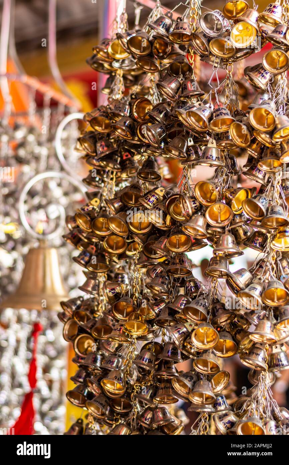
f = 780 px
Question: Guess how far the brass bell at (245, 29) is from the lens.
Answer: 93.4 cm or so.

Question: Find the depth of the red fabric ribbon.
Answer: I'd say 131.0 cm.

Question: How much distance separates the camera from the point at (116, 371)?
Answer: The point at (116, 371) sits about 99.5 cm away.

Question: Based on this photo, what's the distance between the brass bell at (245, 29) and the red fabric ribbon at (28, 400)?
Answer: Around 72.1 cm, point to point.

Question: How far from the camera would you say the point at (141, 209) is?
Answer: 101.4 cm, roughly.

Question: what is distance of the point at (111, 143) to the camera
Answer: Maybe 107.1 cm.

